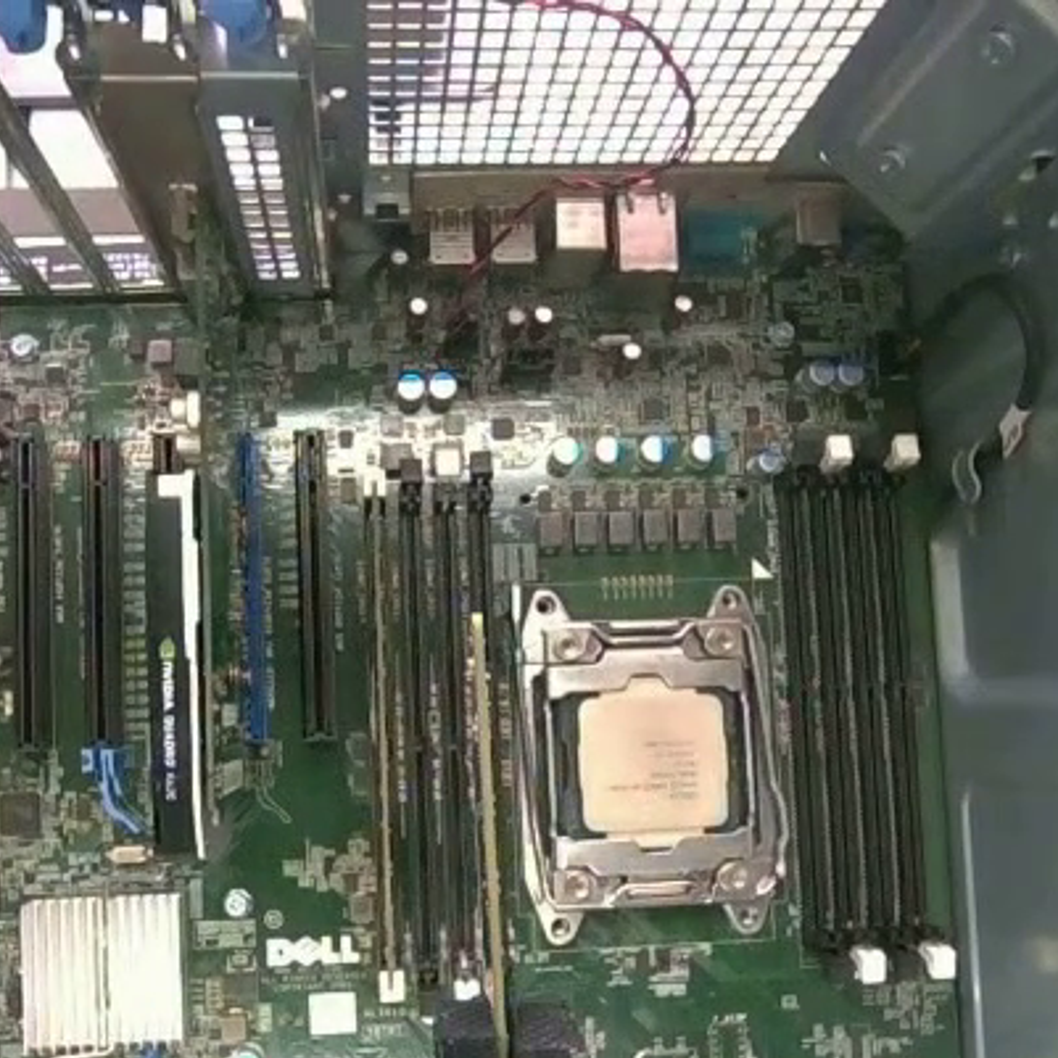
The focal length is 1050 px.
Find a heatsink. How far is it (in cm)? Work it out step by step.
Position in the image: (98, 956)
Opposite edges: (21, 979), (180, 972)
Apparent size = sqrt((180 - 21)**2 + (979 - 972)**2) = 159 px
True size ~ 4.3 cm
Distance = focal length * true size / apparent size = 1050 * 4.3 / 159 = 28.4 cm
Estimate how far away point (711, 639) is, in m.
0.307
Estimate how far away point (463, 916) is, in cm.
30.0
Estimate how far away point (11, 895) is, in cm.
29.7
